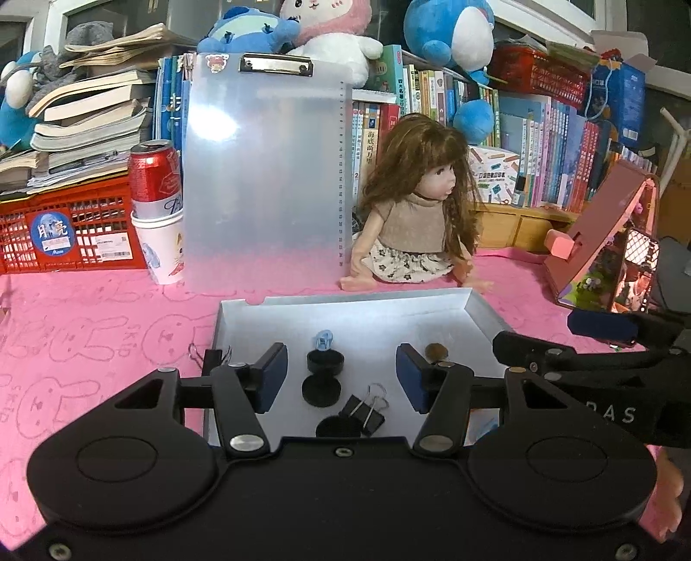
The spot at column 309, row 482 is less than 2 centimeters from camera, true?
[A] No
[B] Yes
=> A
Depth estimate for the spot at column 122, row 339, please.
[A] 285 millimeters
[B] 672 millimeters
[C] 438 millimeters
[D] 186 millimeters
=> A
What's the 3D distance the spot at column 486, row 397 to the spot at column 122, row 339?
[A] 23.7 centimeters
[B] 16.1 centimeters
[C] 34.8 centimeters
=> C
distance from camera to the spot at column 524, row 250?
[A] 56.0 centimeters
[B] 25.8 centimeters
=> A
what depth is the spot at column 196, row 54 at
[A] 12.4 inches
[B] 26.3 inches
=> A
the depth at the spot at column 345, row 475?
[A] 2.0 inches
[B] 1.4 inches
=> A
